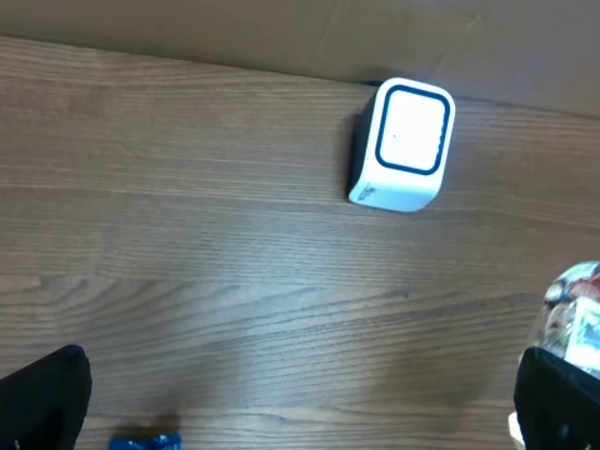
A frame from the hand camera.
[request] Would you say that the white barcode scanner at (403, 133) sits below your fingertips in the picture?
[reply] No
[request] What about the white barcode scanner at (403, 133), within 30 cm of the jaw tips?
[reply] No
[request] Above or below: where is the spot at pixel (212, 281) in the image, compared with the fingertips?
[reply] Above
